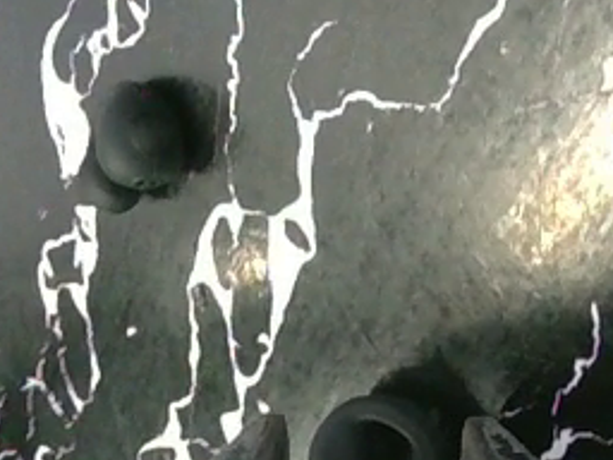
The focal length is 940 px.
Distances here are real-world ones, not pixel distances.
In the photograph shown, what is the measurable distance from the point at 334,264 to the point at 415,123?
0.101 feet

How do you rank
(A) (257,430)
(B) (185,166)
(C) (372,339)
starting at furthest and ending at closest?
(B) (185,166) > (C) (372,339) > (A) (257,430)

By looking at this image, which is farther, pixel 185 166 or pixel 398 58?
pixel 185 166

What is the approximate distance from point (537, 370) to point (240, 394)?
2.68 inches

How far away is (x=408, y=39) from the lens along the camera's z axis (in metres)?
0.14

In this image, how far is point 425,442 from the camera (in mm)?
146

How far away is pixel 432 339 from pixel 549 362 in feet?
0.07

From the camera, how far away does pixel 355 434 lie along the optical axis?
150 mm

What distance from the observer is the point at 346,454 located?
0.15 metres

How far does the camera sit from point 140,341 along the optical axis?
0.20 metres

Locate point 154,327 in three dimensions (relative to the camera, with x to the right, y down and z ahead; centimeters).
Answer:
(-3.2, 2.1, 20.0)

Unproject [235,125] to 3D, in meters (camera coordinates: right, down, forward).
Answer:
(-0.012, -0.018, 0.170)

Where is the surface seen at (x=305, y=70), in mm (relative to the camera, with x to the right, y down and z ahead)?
(0, -26, 156)

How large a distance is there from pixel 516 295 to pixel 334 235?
0.116 ft

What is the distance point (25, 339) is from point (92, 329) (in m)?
0.03

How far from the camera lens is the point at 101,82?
192 millimetres

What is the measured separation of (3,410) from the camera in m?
0.25

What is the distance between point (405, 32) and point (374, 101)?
1.2 cm

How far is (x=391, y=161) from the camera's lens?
0.15m

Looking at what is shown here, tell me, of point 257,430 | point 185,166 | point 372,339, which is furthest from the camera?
point 185,166

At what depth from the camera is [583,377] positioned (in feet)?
0.44

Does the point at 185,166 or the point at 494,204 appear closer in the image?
the point at 494,204
